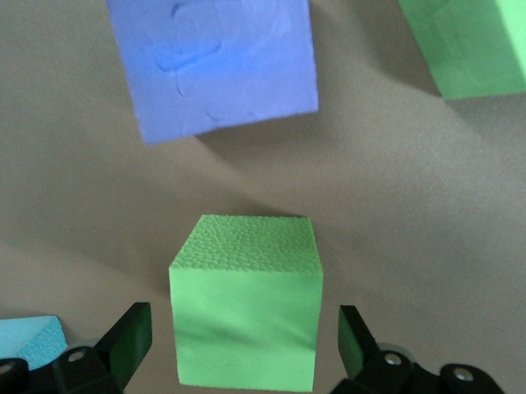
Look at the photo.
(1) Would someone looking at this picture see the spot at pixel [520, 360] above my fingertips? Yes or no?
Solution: No
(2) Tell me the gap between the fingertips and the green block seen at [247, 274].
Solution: 0.054 m
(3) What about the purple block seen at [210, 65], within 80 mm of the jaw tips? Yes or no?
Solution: No
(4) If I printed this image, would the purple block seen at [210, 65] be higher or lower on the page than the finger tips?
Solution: Higher
